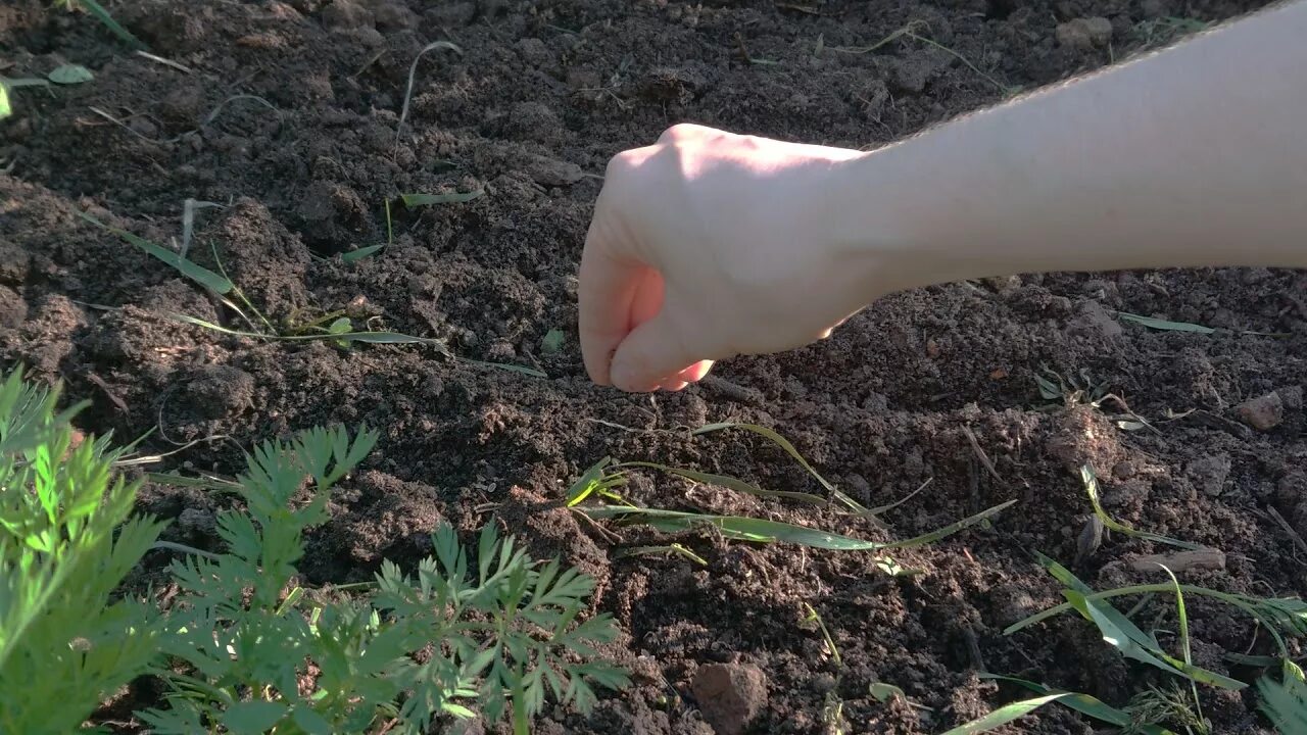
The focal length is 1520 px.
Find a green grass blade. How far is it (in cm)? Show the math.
Position in the image: (773, 529)
Endpoints: (580, 509), (1008, 505)
Span in the image = √((1008 - 580)² + (509 - 505)²) = 428 px
True span ≈ 18.0 cm
Distance = focal length · true span / span in the image = 1520 · 18.0 / 428 = 63.9 cm
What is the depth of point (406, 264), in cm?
77.6
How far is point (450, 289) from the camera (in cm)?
76.8
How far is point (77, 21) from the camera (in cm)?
88.8
